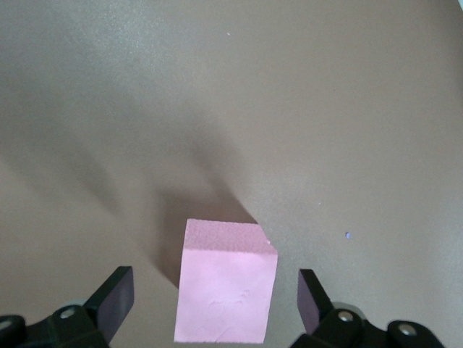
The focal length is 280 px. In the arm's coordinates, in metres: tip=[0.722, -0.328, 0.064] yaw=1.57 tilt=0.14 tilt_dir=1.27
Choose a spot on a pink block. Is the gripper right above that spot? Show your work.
Pink block: at (228, 283)
Where the gripper would land: (214, 274)
Offset right in the image ≈ 0.009 m
Offset up in the image ≈ -0.006 m
Image right, in the arm's axes = (cos(yaw), sin(yaw)) = (cos(1.57), sin(1.57)) = (0.001, 1.000)
Image up, in the arm's axes = (-sin(yaw), cos(yaw)) = (-1.000, 0.001)
Move = offset right * image right + offset up * image up = 0.009 * (0.001, 1.000) + (-0.006) * (-1.000, 0.001) = (0.006, 0.009) m
Target = tip + move = (0.722, -0.328) + (0.006, 0.009) = (0.728, -0.319) m
Distance to move = sqrt(0.006^2 + 0.009^2) = 0.011 m
Lined up (within 0.02 m)? 0.011 < 0.02, so yes
